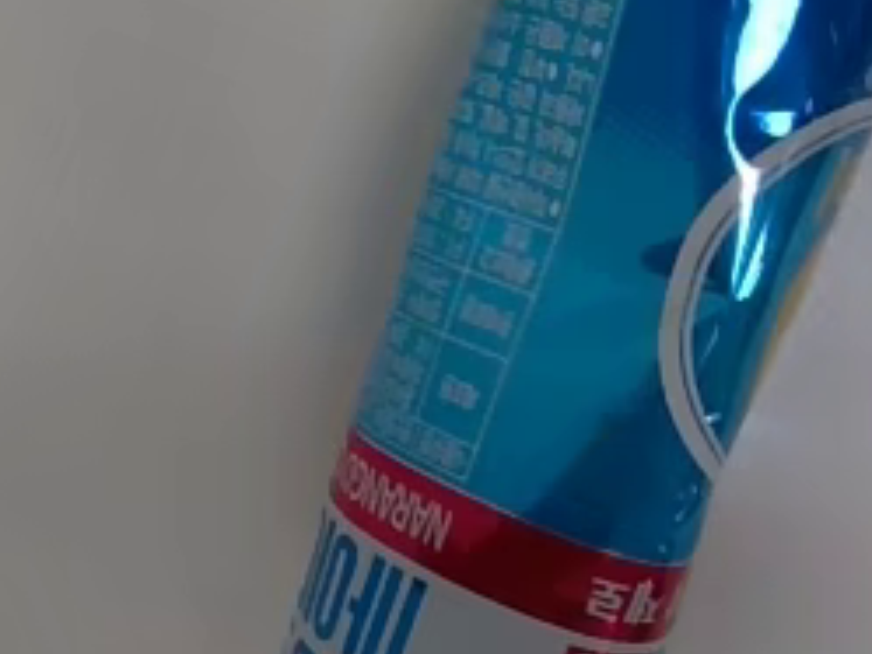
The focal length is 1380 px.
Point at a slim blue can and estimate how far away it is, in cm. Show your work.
Pixel: (604, 417)
Edges: (391, 306), (739, 426)
Size in the image = sqrt((739 - 391)^2 + (426 - 306)^2) = 368 px
True size ≈ 4.5 cm
Distance = focal length * true size / size in the image = 1380 * 4.5 / 368 = 16.9 cm
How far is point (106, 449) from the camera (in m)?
0.236
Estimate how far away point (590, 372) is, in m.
0.163
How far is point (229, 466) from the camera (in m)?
0.229
